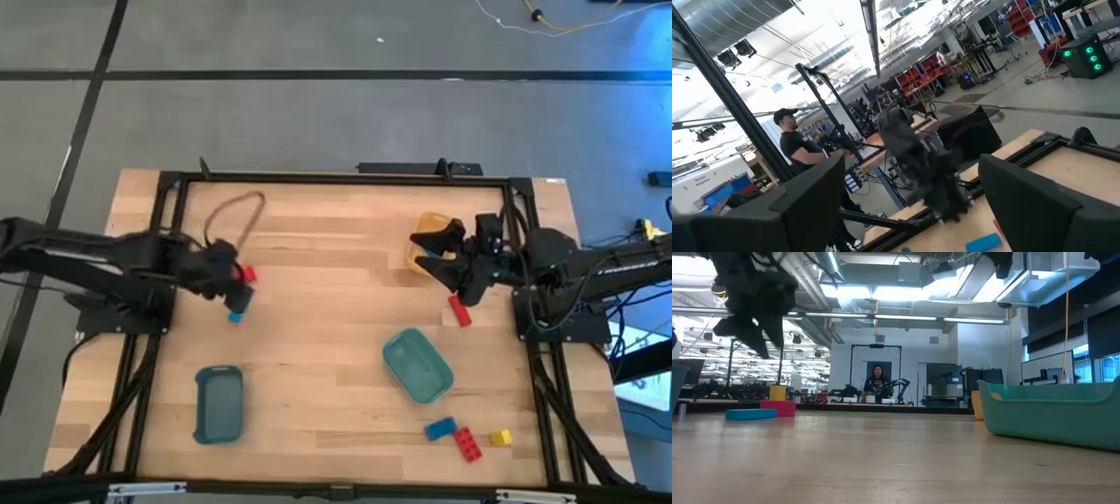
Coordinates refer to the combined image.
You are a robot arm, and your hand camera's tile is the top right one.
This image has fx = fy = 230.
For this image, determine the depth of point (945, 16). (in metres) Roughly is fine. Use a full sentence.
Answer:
The camera's distance to point (945, 16) comes out to 4.8m.
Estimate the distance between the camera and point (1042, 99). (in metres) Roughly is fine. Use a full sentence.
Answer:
From the viewpoint of this photo, point (1042, 99) is 3.2m away.
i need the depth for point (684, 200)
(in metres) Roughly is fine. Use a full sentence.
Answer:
The scene depth at point (684, 200) is 3.8m.
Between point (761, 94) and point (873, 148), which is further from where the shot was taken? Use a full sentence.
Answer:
Between point (873, 148) and point (761, 94), the greater distance from the camera belongs to point (761, 94).
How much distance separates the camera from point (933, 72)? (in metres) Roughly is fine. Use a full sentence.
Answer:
The camera's distance to point (933, 72) comes out to 4.9m.
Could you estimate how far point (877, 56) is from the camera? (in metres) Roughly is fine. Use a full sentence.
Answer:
The depth of point (877, 56) is 4.5m.
